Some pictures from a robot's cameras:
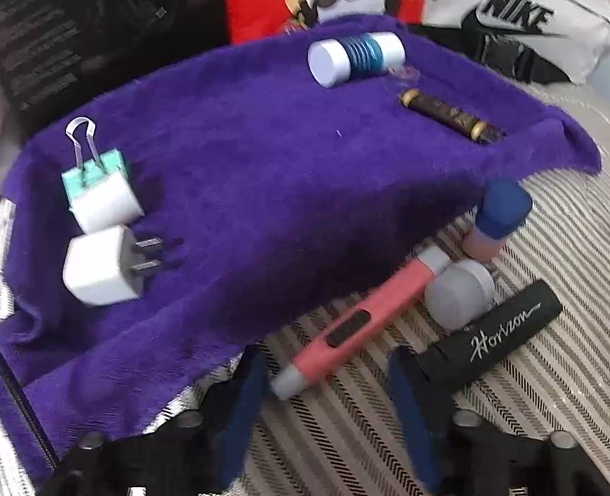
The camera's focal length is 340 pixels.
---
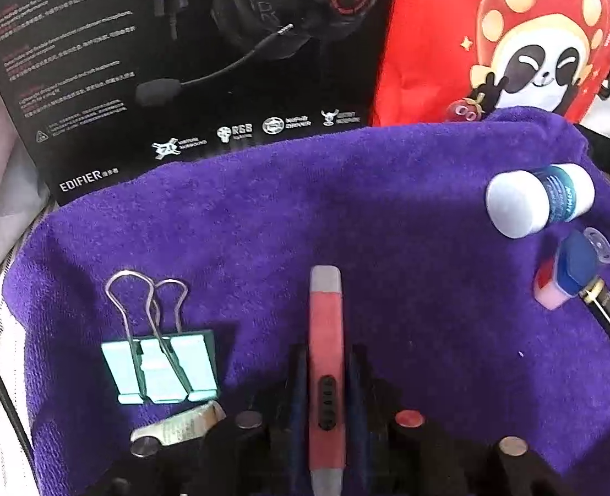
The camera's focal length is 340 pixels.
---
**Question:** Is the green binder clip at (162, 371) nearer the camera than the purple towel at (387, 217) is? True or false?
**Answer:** true

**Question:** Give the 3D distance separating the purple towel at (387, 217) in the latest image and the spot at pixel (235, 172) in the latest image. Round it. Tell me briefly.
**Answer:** Just about 8cm.

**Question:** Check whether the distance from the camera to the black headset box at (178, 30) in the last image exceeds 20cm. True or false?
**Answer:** false

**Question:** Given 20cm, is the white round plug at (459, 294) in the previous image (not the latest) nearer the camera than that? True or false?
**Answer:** true

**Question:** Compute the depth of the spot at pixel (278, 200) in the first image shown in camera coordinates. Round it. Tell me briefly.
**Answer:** 17cm from the camera.

